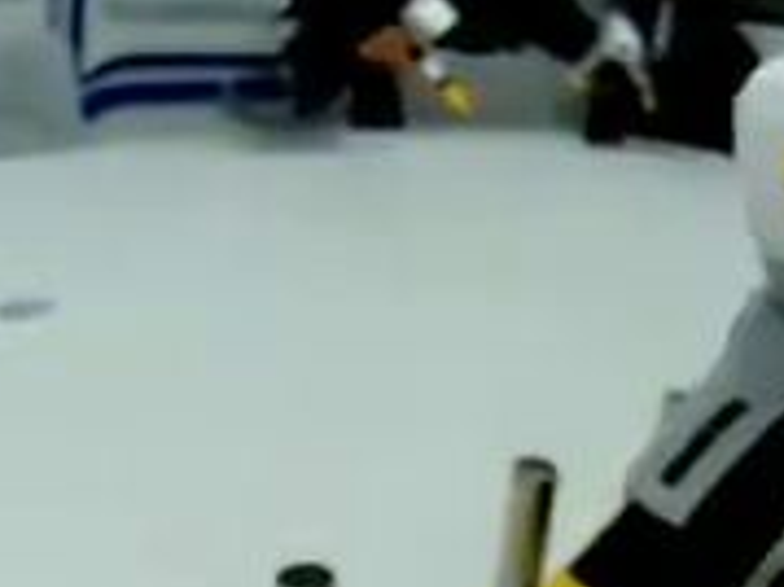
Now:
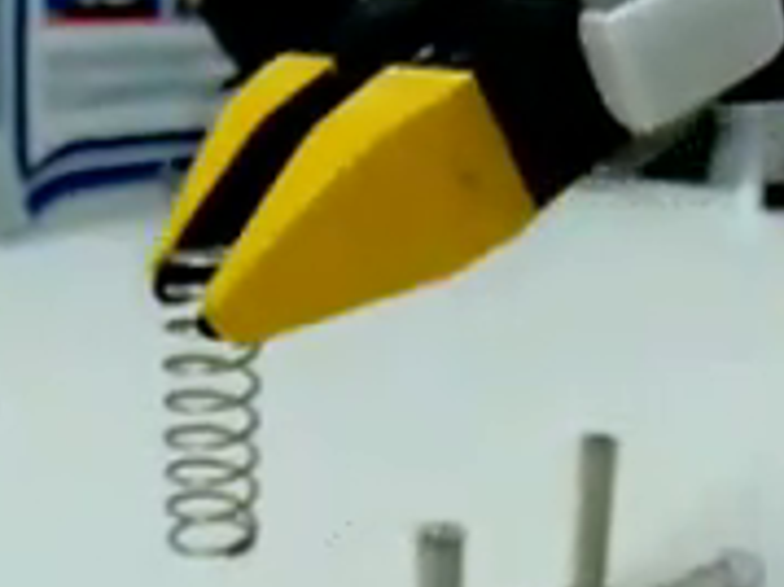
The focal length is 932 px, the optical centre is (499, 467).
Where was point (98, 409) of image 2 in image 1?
[156, 318]
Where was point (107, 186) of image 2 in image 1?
[164, 100]
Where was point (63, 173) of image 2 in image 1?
[119, 83]
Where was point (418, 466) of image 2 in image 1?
[492, 400]
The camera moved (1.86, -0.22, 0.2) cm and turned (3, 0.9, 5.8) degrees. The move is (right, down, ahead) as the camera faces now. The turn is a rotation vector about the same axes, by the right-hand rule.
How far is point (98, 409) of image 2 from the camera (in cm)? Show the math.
Match in image 1: (156, 318)
Lens distortion: too large to triangulate
Depth ≈ 45.2 cm
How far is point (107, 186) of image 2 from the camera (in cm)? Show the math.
Match in image 1: (164, 100)
Lens distortion: too large to triangulate
Depth ≈ 221.6 cm
